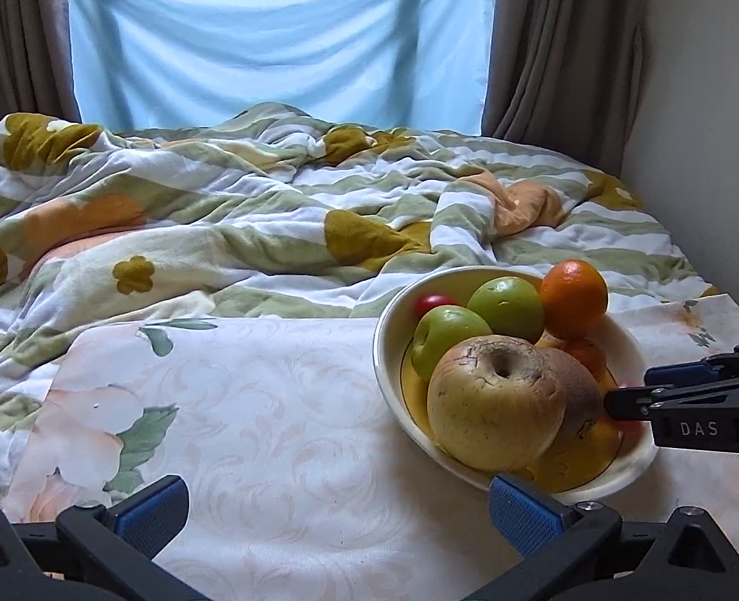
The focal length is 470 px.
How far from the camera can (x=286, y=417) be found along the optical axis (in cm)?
27.2

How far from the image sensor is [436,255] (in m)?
0.625

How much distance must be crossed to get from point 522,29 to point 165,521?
143.0cm

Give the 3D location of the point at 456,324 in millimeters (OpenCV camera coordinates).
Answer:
(51, 13, 269)

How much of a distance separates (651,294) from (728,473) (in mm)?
544

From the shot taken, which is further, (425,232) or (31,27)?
(31,27)

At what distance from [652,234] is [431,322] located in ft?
2.708

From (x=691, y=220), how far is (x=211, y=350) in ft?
3.825

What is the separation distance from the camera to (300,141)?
1022 millimetres

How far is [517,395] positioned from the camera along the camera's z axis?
0.200m

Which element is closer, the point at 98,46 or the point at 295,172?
the point at 295,172

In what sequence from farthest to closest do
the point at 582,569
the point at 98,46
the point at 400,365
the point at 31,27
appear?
the point at 98,46
the point at 31,27
the point at 400,365
the point at 582,569

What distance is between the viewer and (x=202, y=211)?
78.8 cm

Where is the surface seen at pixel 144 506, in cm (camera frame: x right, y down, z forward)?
(-5.9, 5.2, 10.3)

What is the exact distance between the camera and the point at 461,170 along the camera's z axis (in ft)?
3.121

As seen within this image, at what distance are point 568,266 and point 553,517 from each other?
0.787 ft

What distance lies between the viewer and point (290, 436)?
261mm

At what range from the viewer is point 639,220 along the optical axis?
0.910 meters

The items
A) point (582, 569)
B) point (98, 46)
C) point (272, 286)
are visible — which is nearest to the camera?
point (582, 569)

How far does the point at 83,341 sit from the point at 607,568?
0.357 meters

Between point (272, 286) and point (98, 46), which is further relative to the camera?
point (98, 46)

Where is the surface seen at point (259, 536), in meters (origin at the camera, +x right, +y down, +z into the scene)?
(-0.055, 0.118, 0.210)

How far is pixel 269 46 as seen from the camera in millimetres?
1243
